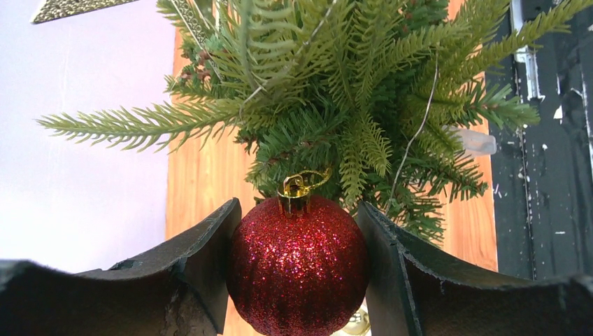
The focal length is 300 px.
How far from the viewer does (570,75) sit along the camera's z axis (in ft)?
1.205

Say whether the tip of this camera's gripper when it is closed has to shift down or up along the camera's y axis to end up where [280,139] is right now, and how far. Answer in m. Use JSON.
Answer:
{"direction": "up", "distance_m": 0.034}

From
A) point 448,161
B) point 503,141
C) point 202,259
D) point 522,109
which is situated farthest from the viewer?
point 503,141

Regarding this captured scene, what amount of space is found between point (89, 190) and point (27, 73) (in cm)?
23.9

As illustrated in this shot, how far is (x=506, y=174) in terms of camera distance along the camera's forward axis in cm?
39.7

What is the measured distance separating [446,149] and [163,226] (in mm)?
747

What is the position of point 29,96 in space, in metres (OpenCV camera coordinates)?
(-0.500, -0.137, 0.547)

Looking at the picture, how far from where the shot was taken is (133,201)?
69.6 centimetres

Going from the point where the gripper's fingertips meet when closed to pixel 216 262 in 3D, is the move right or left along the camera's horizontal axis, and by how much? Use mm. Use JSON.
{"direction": "left", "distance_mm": 26}

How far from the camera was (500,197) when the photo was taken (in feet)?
1.310

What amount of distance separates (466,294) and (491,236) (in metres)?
0.416

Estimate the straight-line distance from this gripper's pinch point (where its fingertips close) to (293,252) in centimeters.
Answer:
5.1

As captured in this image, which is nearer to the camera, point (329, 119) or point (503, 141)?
point (329, 119)

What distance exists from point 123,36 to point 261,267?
800 millimetres

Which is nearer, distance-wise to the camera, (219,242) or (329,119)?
(219,242)

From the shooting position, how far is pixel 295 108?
0.148m

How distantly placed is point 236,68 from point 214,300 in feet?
0.250

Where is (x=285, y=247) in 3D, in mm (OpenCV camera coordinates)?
(-5, 25, 100)

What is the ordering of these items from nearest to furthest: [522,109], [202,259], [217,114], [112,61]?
[202,259], [217,114], [522,109], [112,61]

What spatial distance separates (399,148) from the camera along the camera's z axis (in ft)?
0.577

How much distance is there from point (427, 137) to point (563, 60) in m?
0.351

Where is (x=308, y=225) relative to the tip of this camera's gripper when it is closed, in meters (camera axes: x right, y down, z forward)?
(0.004, 0.001, -0.046)

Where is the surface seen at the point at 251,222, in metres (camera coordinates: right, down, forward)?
(-0.018, 0.019, 0.109)

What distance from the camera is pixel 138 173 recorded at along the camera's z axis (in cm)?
70.8

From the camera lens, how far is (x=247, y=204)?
0.623 metres

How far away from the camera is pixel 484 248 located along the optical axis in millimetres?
399
